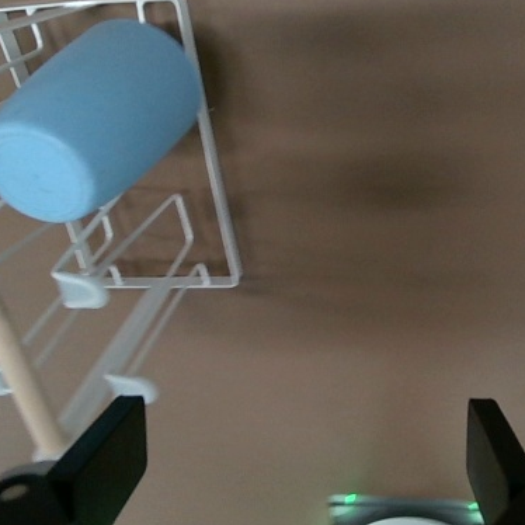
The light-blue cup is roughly 0.07 metres across.
